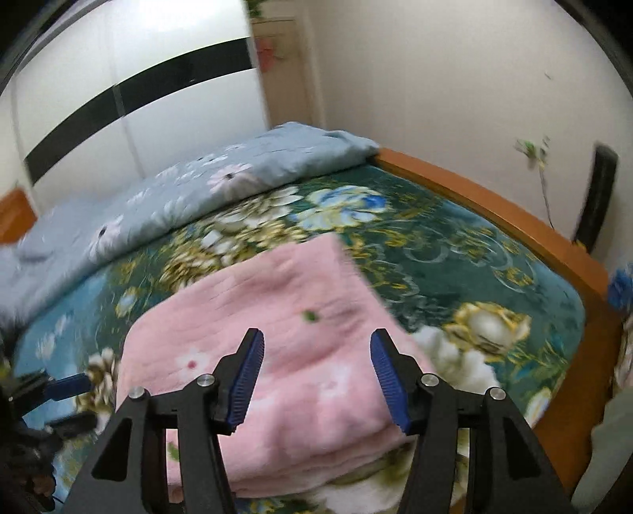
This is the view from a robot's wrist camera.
Measured from the camera, the green floral blanket near <454, 253> is 32.4 cm away.
Along the camera's viewing axis, the spot at pixel <413, 169> is 57.3 cm out.
The picture puts the spot at pixel <319, 214> at a depth of 47.5 cm.
Comparing how far the spot at pixel <374, 322> and the spot at pixel <203, 187> are from the camera, the farther is the spot at pixel <203, 187>.
